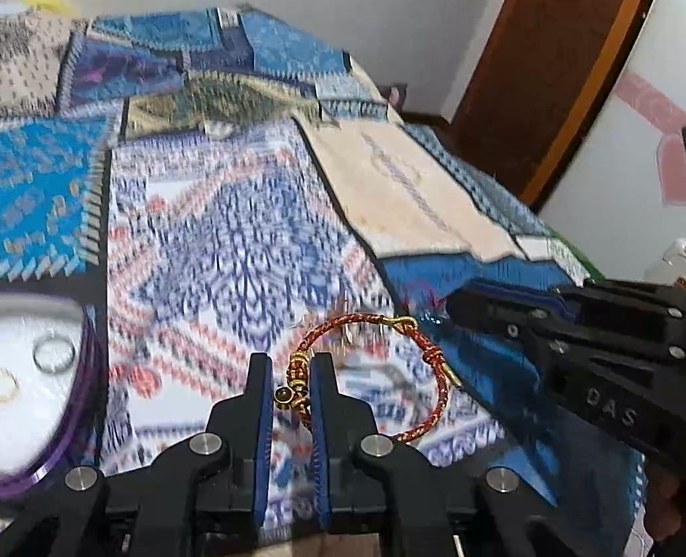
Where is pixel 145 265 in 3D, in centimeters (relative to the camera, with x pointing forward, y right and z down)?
(23.3, -12.3, -0.8)

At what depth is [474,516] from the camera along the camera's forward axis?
67 mm

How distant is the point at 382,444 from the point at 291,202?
0.189 meters

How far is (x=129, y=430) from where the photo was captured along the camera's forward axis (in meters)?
0.130

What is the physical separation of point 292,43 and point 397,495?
81.0cm

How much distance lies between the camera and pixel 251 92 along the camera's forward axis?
484 millimetres

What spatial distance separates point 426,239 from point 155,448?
0.217m

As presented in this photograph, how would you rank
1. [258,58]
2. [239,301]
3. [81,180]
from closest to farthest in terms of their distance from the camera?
[239,301] < [81,180] < [258,58]

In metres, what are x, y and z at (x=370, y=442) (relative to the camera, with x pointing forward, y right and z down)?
(0.083, 0.007, 0.035)

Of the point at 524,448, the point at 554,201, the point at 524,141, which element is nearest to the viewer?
the point at 524,448

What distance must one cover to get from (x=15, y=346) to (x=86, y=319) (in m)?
0.041

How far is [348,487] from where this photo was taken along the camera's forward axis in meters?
0.074

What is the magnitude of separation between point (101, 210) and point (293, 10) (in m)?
1.539

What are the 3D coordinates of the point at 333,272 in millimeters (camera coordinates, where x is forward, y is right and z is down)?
(223, -5, -3)

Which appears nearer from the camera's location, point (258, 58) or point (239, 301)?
point (239, 301)

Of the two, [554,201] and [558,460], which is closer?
[558,460]

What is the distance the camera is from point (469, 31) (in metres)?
1.882

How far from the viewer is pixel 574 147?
112.3cm

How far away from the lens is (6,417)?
120 mm

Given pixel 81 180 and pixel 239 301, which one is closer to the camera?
pixel 239 301

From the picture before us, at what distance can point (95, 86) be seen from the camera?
476 millimetres

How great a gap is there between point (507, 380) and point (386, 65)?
6.542ft

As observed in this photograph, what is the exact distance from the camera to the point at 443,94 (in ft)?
7.177
